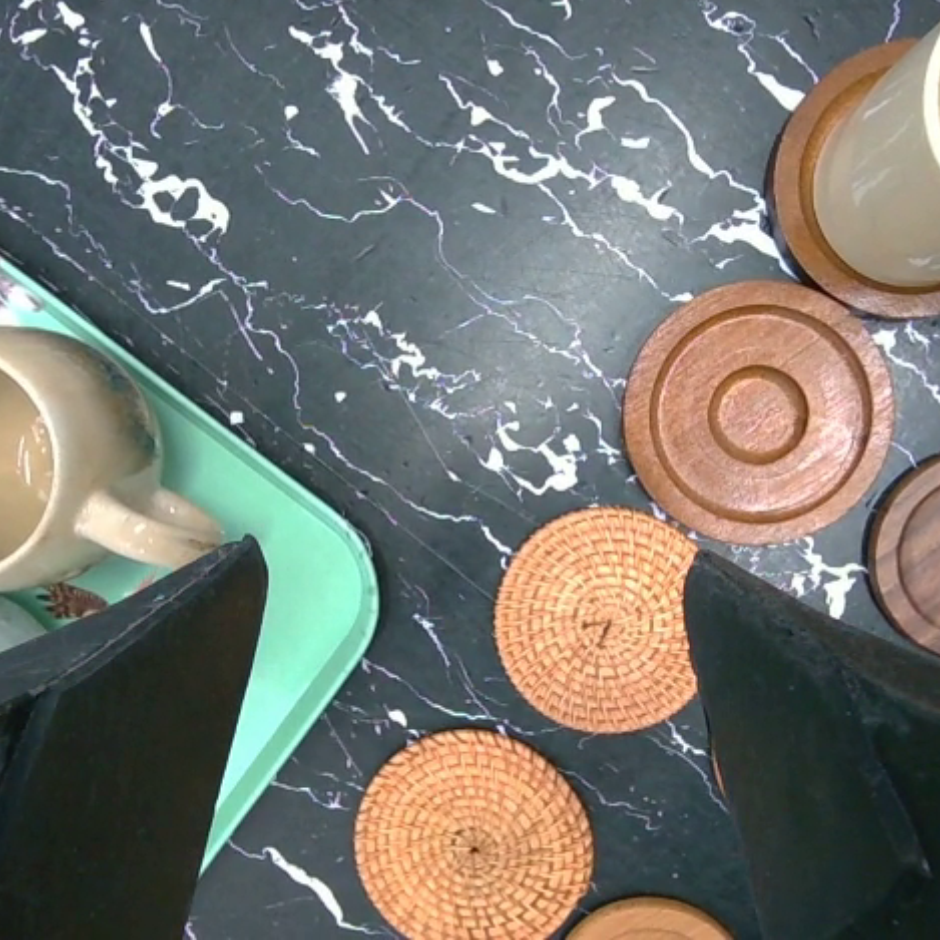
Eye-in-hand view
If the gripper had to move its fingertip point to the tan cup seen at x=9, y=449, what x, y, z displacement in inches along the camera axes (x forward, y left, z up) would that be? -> (7.4, 7.9, 1.0)
